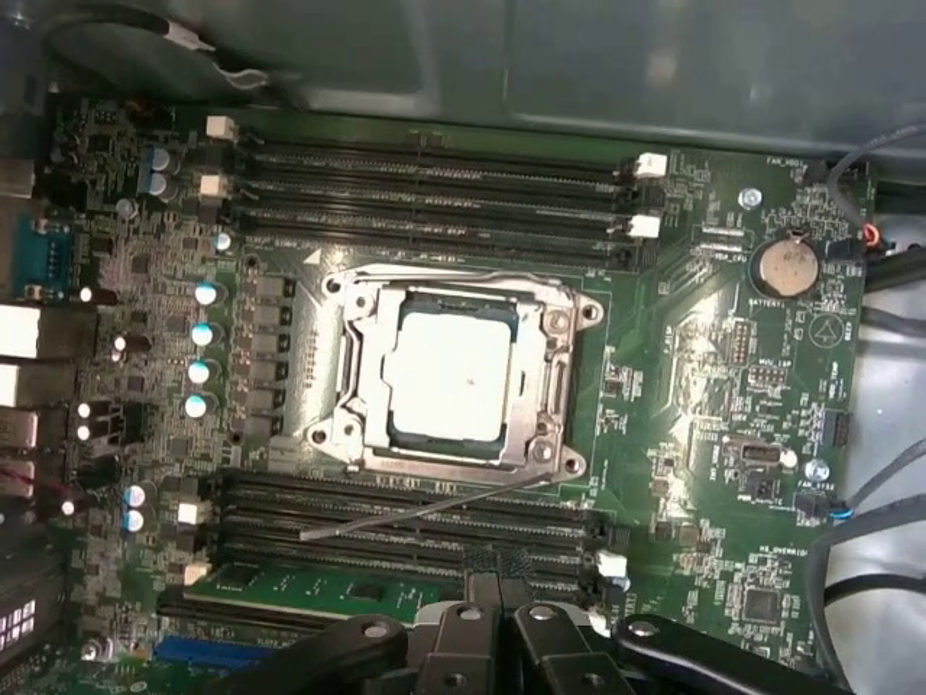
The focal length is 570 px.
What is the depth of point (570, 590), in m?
0.21
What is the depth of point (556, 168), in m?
0.21
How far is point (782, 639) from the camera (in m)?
0.21
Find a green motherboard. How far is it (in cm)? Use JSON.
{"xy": [718, 259], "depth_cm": 20.9}
